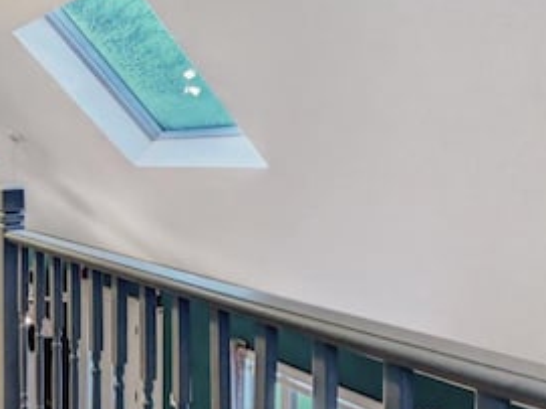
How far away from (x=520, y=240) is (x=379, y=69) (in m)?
0.69

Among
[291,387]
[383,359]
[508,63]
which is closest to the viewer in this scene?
[383,359]

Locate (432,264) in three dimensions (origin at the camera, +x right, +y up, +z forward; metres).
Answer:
(0.57, -0.21, 2.24)

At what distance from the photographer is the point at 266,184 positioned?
2.65 metres

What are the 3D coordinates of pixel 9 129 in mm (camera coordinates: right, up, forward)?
(-2164, 607, 4166)

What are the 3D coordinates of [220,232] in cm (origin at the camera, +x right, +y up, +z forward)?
(-33, -15, 324)

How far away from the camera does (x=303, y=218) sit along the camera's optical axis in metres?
2.63

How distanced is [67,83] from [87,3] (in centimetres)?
58

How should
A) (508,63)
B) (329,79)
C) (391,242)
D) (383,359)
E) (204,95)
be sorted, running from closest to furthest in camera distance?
(383,359)
(508,63)
(329,79)
(391,242)
(204,95)

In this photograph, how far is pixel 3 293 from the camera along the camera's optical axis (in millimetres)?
1751

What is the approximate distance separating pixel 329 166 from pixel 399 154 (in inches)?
13.7

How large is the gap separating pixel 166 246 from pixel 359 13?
8.69ft

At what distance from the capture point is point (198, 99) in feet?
9.44

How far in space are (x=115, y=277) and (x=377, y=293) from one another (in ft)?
5.17

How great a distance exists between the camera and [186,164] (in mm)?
3059

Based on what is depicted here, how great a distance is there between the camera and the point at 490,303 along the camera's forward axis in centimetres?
216

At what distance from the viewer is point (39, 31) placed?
283cm

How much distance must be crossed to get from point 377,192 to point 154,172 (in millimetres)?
1578

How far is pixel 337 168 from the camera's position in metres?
2.24

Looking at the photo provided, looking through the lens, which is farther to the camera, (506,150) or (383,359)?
(506,150)

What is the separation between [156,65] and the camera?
289 centimetres

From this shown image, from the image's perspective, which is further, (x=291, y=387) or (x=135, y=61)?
(x=291, y=387)

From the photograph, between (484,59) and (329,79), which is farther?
(329,79)
